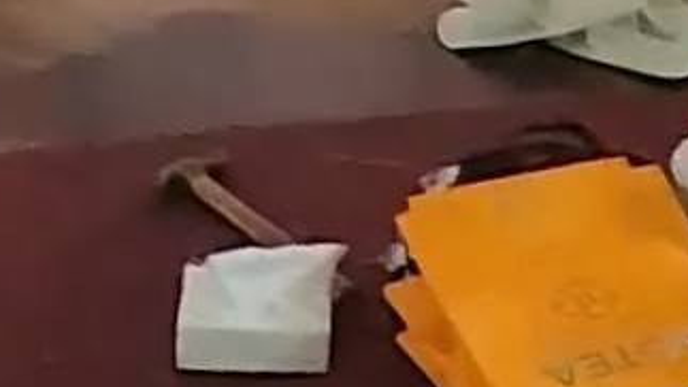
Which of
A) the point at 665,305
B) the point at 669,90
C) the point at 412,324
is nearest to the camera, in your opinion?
the point at 665,305

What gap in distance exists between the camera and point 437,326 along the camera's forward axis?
1078 mm

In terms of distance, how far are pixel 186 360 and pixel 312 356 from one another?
0.338ft

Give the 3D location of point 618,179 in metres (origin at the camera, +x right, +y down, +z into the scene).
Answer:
(0.231, -0.012, 1.153)

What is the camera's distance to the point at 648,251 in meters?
1.00

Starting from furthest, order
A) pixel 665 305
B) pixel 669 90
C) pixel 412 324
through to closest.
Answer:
pixel 669 90 → pixel 412 324 → pixel 665 305

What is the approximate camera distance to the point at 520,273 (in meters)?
1.03

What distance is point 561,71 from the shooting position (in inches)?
61.08

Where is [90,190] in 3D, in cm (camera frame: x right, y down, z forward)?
(-24.5, -0.3, 135.1)

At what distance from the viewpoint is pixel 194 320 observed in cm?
111.4

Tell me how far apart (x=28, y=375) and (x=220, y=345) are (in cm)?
16.9

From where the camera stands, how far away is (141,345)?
1160 millimetres

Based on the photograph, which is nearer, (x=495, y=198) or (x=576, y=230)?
(x=576, y=230)

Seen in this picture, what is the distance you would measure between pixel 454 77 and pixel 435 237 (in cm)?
51.1

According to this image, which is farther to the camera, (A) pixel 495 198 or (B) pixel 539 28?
(B) pixel 539 28

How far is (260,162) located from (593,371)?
0.59 m

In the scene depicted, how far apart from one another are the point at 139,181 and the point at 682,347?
0.60 meters

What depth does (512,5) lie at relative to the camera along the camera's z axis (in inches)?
62.68

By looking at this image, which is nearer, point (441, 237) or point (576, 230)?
point (576, 230)

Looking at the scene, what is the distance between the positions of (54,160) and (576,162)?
0.52 metres

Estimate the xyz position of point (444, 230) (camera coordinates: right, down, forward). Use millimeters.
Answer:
(81, 30, 1111)

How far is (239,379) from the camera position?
1128mm

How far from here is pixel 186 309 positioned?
1116 mm
